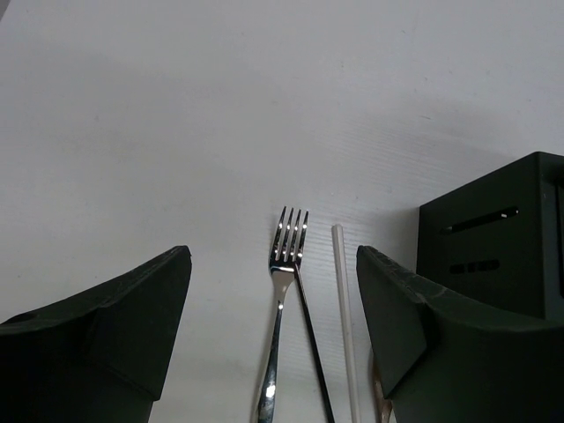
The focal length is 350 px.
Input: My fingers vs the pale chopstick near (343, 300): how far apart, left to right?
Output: right: 54 millimetres
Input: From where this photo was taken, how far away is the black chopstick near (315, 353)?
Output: about 272 millimetres
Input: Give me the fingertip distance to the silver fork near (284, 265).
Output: about 137 millimetres
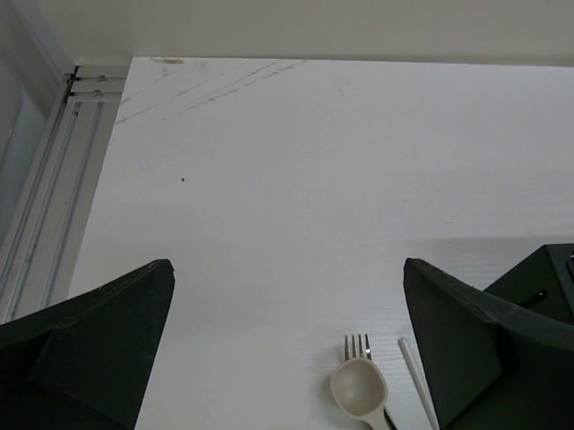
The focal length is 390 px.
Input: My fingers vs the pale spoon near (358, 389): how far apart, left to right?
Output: right: 56 millimetres
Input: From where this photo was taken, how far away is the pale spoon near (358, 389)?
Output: about 340 millimetres
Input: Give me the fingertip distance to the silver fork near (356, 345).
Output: about 242 millimetres
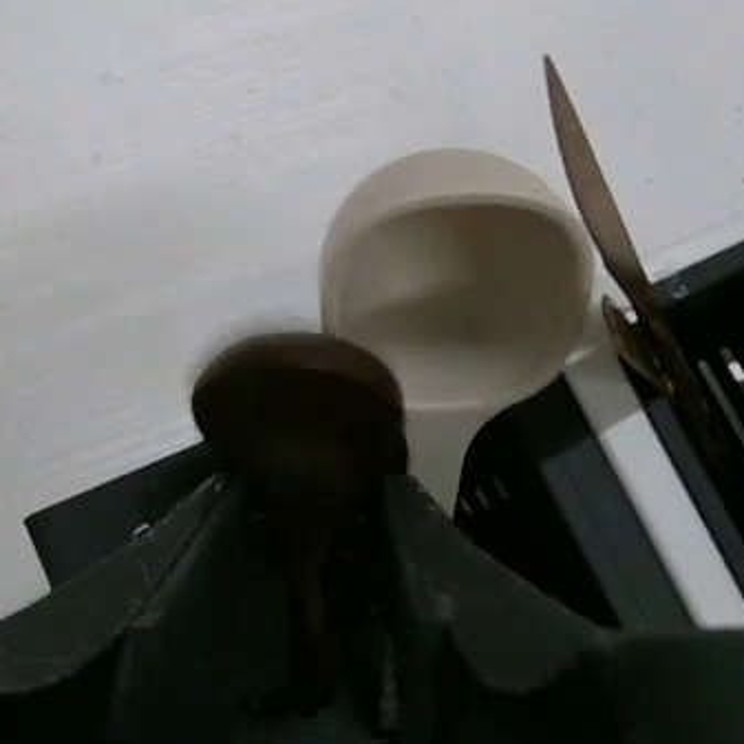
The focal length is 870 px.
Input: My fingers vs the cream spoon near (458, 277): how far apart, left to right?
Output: right: 25 millimetres
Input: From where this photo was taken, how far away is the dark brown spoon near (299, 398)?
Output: about 132 millimetres
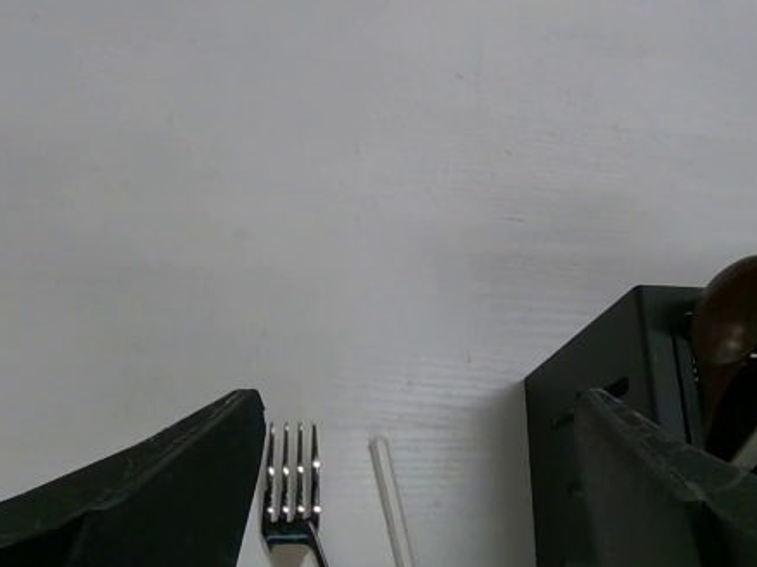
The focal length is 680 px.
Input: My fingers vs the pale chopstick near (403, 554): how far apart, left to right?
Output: left: 11 millimetres
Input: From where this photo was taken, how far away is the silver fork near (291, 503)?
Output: about 309 millimetres
